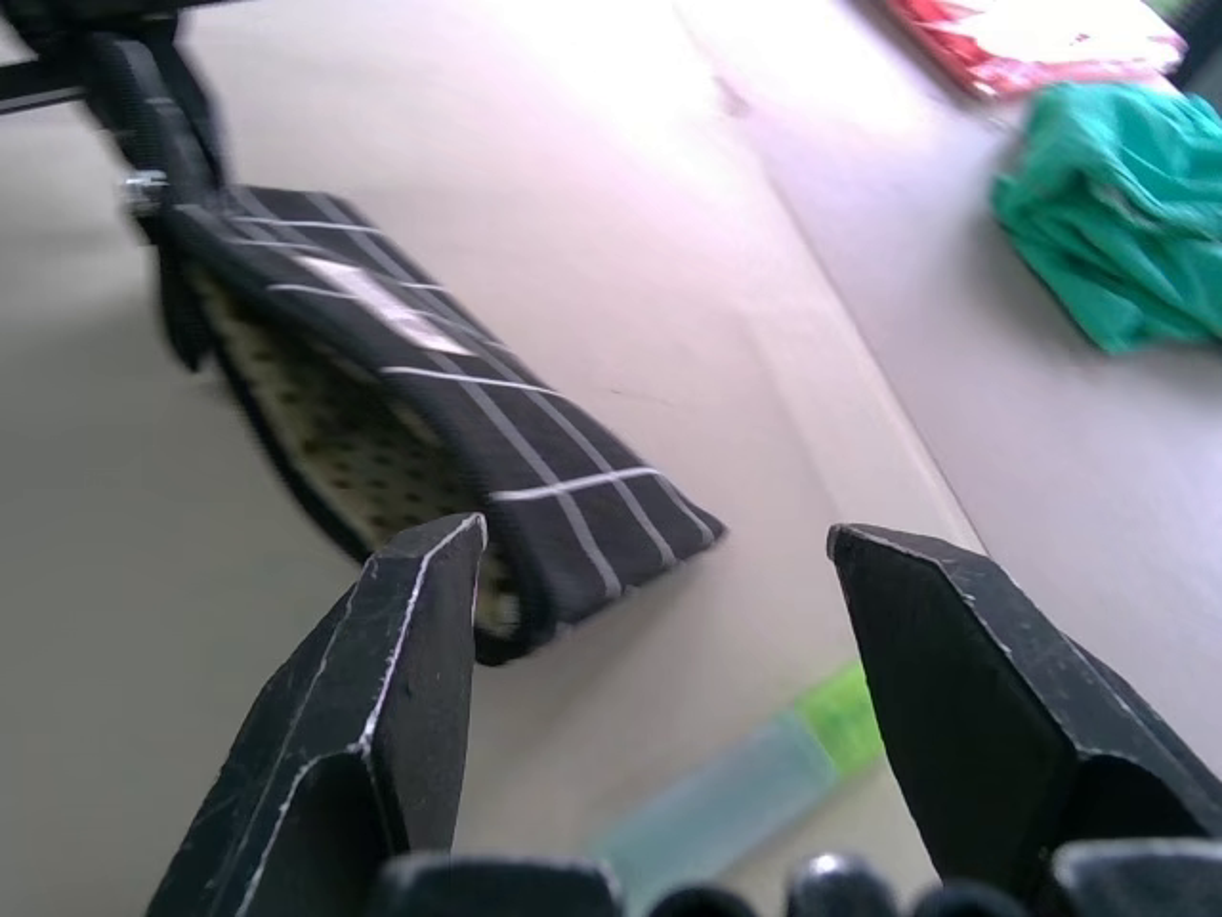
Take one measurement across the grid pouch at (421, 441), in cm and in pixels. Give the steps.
Physical span ~ 15.2 cm
Endpoints: (165, 222), (610, 603)
Span in pixels = sqrt((610 - 165)**2 + (603 - 222)**2) = 586 px
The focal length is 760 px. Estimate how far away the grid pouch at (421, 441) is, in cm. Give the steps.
Depth = focal length * physical span / span in pixels = 760 * 15.2 / 586 = 19.7 cm
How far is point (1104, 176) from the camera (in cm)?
33.3
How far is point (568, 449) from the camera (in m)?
0.21
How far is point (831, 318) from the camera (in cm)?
34.1
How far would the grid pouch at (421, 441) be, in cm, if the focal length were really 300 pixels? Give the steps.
Depth = focal length * physical span / span in pixels = 300 * 15.2 / 586 = 7.8 cm
